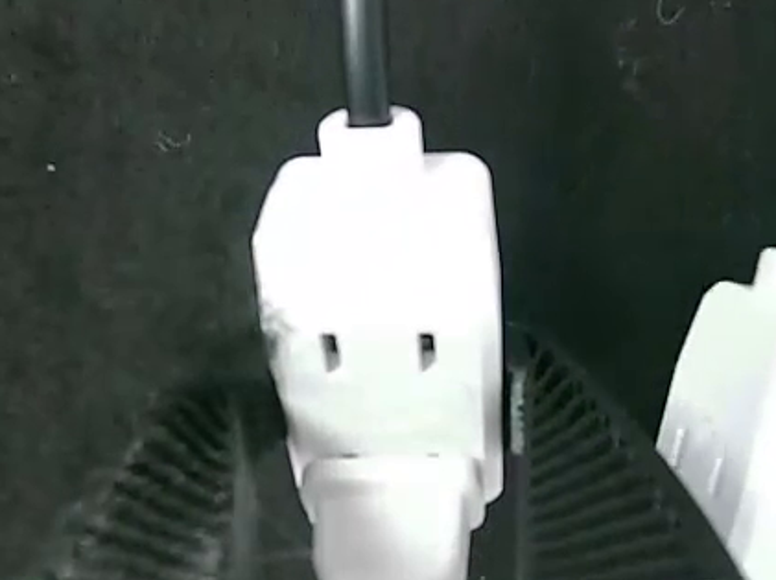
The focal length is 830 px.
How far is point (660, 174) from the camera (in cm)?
15.0
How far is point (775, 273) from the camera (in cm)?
13.3
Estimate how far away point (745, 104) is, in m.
0.149
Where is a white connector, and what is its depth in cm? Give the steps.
Position in the image: (375, 234)
Edges: (285, 411), (500, 390)
Size in pixels = sqrt((500 - 285)**2 + (411 - 390)**2) = 216 px
True size ~ 2.8 cm
Distance from the camera = focal length * true size / size in pixels = 830 * 2.8 / 216 = 10.8 cm
